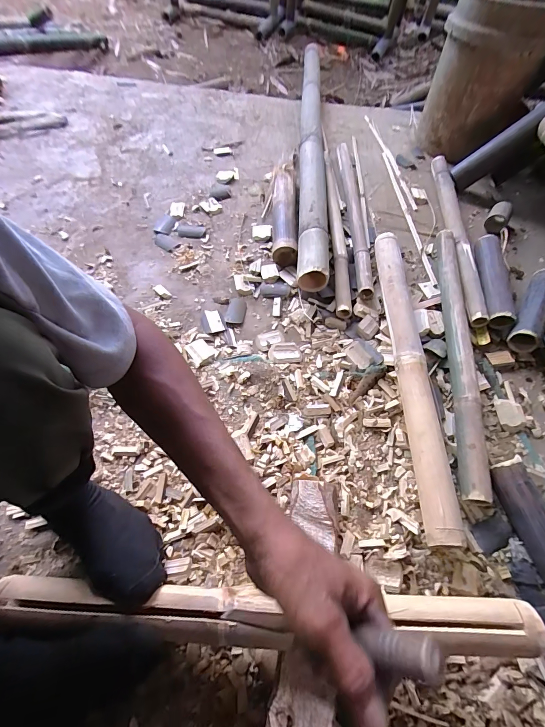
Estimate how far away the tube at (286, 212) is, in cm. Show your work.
Edges: (285, 168), (284, 268)
Physical span ≈ 26.6 cm
Apparent span = √((285 − 284)² + (268 − 168)²) = 100 px
Focal length ≈ 330 px
Distance = focal length × physical span / apparent span = 330 × 26.6 / 100 = 87.8 cm
